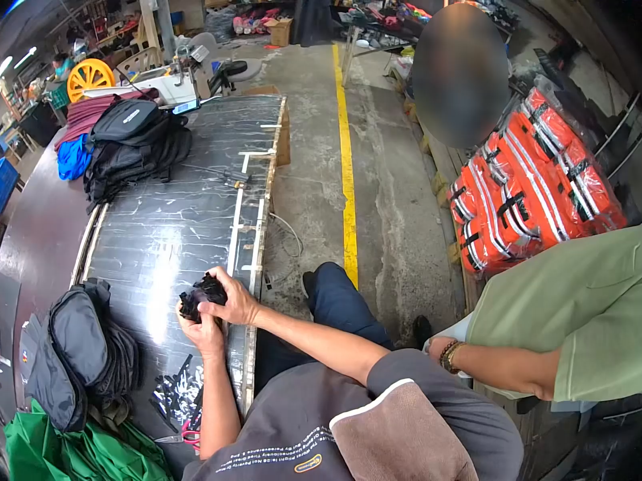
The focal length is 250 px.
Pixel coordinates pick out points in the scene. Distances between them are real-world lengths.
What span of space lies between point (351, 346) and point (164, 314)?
45.5cm

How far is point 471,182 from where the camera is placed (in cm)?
133.2

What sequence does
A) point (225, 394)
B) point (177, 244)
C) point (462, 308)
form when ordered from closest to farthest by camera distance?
point (225, 394)
point (177, 244)
point (462, 308)

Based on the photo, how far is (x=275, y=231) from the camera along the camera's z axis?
1425 millimetres

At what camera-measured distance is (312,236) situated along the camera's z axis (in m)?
1.489

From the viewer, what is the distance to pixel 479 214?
3.980 feet

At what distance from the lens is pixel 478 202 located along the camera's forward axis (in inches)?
48.77

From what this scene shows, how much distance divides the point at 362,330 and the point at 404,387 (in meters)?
0.397

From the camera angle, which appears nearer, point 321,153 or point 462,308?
point 462,308

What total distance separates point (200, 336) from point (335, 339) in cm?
26.7

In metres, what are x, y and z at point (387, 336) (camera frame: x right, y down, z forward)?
(0.180, 0.256, 0.612)

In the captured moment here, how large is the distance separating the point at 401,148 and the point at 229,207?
5.797 ft

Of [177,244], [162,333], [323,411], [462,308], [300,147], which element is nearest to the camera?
[323,411]

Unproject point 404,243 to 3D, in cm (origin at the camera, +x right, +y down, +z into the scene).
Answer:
(53.8, 1.9, 153.7)

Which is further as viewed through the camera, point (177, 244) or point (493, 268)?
point (493, 268)

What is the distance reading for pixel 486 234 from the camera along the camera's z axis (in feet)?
3.790

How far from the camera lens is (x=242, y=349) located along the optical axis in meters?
0.495

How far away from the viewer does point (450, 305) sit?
4.507 feet

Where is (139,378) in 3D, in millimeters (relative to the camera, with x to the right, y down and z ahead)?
(-435, 335, 406)

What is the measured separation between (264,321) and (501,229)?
118.5 centimetres

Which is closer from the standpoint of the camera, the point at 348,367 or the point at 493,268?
the point at 348,367

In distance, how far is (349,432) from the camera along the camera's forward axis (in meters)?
0.187

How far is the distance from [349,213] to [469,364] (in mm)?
1258
